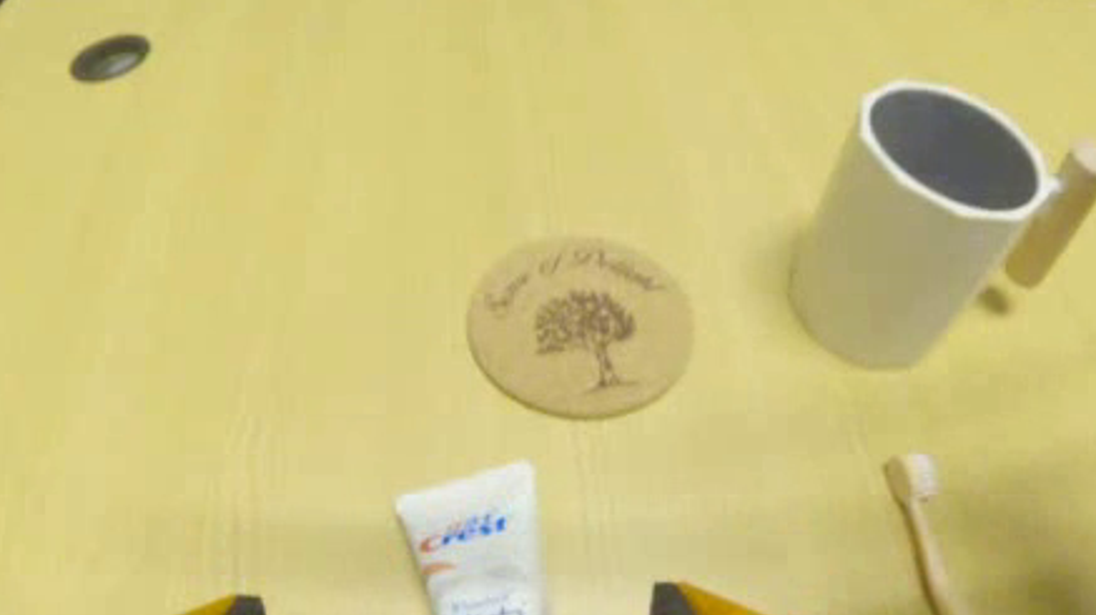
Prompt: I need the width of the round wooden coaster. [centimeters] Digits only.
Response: 10.0

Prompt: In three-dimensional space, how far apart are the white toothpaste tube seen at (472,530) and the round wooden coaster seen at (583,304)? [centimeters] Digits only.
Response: 13.8

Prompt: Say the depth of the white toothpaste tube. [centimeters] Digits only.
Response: 24.9

